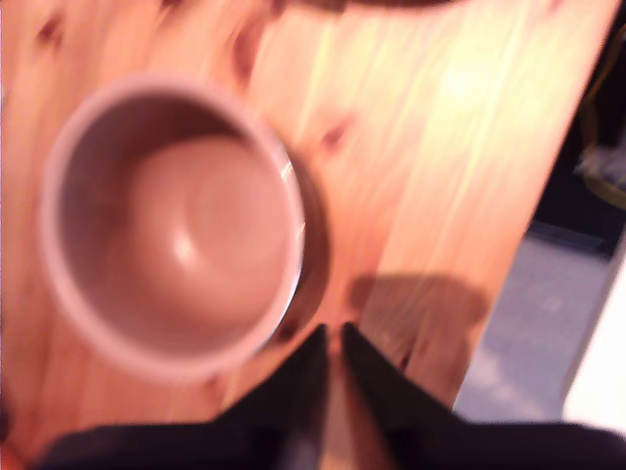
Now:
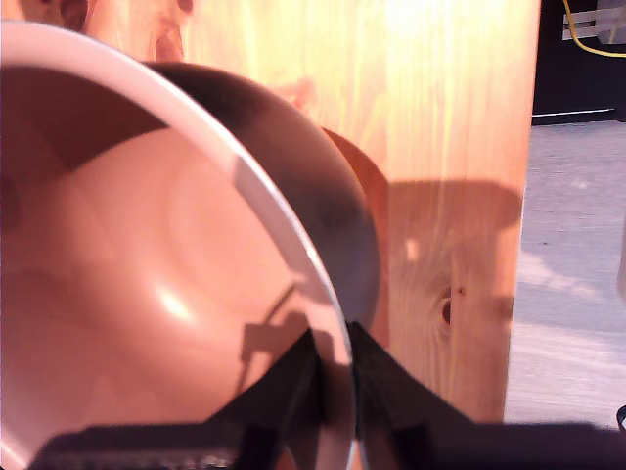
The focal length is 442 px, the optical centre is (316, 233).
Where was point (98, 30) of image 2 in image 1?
[188, 6]
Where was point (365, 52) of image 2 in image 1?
[413, 111]
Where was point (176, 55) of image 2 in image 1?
[251, 51]
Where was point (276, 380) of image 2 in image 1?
on the gripper
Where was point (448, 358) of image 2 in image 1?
hidden
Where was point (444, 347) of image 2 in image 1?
hidden
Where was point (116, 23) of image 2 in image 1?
[207, 7]
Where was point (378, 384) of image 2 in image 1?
on the gripper
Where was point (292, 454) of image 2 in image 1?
on the gripper
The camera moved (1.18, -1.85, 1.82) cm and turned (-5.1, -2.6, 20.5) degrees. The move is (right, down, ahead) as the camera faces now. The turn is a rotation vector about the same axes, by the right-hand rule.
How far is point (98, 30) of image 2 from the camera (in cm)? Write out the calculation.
Match in image 1: (188, 6)
Lens distortion: small
With the camera's turn undone = (188, 6) rotated by (5.1, 2.6, -20.5) degrees = (124, 18)
Parallax in x = 124 - 98 = 26 px
Pixels from centre = 124 - 316 = -192 px
Depth = (focal length · move right - pixels from centre · move ahead) / parallax = (442 · 1.18 - (-192) · 1.82) / 26 = (521.56 - (-349.44)) / 26 = 871 / 26 = 33.5 cm
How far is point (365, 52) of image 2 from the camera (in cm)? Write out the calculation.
Match in image 1: (413, 111)
Lens distortion: small
With the camera's turn undone = (413, 111) rotated by (5.1, 2.6, -20.5) degrees = (379, 36)
Parallax in y = 36 - 52 = -16 px
Pixels from centre = 36 - 233 = -197 px
Depth = (focal length · move down - pixels from centre · move ahead) / parallax = (442 · (-1.85) - (-197) · 1.82) / (-16) = (-817.7 - (-358.54)) / (-16) = -459.16 / (-16) = 28.7 cm
